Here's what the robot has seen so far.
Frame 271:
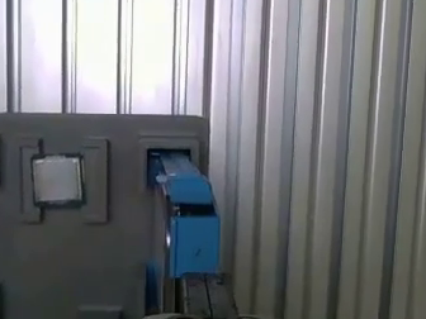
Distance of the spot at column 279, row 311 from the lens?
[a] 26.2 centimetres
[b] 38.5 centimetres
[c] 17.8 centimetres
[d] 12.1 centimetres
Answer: [b]
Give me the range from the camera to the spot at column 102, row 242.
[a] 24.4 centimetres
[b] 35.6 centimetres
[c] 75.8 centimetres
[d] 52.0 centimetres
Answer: [b]
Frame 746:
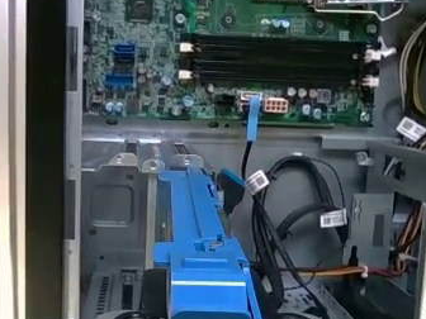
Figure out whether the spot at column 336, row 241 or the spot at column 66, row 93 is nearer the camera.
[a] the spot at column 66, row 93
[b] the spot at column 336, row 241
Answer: [a]
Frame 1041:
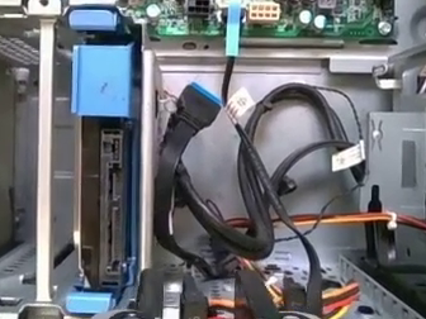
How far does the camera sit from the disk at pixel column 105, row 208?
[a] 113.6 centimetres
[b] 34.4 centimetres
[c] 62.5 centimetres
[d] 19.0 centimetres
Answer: [d]
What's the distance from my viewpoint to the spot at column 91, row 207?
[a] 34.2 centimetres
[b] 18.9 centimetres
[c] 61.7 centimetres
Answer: [b]
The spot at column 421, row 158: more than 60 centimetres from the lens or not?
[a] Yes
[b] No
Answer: [b]
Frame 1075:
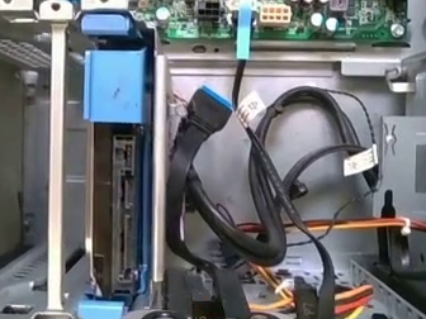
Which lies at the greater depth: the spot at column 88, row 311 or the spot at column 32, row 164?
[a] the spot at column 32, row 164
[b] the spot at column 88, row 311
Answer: [a]
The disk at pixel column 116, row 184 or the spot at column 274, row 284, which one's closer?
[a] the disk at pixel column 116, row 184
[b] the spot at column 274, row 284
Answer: [a]
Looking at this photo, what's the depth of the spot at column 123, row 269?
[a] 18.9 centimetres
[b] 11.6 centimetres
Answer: [a]
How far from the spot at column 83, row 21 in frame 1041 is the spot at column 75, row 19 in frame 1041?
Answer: 0.3 centimetres
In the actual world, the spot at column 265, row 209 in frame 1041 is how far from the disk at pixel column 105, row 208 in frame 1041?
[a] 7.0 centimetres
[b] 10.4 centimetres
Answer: [b]
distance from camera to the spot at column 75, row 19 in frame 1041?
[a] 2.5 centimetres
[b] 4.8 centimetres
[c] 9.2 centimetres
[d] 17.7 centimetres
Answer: [d]
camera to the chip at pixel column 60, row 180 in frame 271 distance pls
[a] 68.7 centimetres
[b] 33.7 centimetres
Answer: [b]
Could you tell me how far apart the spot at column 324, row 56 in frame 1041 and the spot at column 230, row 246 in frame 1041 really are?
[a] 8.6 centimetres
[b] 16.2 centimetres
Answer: [b]
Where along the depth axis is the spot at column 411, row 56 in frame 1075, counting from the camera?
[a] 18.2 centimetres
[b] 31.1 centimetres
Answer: [b]
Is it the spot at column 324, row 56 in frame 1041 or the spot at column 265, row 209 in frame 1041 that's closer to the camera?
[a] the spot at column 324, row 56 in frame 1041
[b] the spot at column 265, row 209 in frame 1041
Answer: [b]
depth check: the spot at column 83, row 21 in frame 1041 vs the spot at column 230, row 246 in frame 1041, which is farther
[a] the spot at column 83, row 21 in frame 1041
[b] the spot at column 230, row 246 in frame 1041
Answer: [b]
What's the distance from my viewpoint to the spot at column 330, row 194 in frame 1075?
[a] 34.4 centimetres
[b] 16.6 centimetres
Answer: [a]
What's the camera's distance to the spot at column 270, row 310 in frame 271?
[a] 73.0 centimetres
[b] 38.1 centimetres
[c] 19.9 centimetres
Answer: [b]
